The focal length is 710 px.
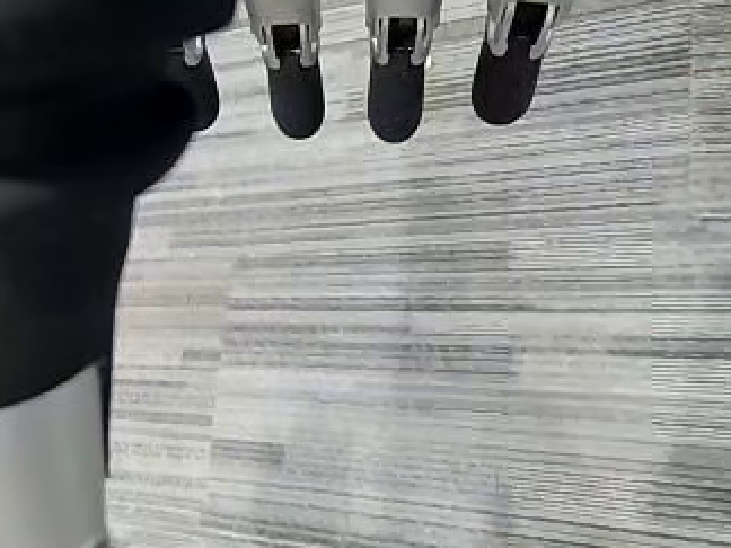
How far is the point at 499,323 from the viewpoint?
68.1 centimetres

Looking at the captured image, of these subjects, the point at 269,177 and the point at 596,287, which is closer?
the point at 596,287

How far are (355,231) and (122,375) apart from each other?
0.34m

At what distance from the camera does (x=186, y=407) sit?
798mm

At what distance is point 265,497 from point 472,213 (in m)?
0.36

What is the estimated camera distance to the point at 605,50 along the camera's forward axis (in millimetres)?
713

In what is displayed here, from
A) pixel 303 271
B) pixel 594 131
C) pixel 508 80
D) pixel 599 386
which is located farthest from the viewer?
pixel 303 271

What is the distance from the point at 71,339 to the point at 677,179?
664 mm

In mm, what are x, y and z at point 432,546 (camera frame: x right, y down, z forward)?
(61, 251, 649)

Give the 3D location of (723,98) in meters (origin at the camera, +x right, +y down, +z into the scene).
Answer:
(0.316, -0.156, 0.657)

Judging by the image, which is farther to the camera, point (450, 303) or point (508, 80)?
point (450, 303)

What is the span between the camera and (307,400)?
73.8 centimetres

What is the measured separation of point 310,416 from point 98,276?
67.9 cm

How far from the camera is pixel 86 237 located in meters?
0.07

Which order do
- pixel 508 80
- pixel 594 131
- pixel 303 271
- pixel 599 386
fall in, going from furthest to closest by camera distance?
pixel 303 271
pixel 594 131
pixel 599 386
pixel 508 80

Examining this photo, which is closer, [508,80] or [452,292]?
[508,80]

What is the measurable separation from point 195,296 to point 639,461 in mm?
506

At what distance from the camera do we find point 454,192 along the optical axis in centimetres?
73.6

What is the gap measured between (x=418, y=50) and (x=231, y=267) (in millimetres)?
675

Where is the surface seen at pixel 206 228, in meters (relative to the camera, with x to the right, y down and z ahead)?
(-0.194, -0.055, 0.856)

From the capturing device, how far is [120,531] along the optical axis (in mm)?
788

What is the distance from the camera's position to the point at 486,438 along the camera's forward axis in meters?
0.66

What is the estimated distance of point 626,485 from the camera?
0.60 metres
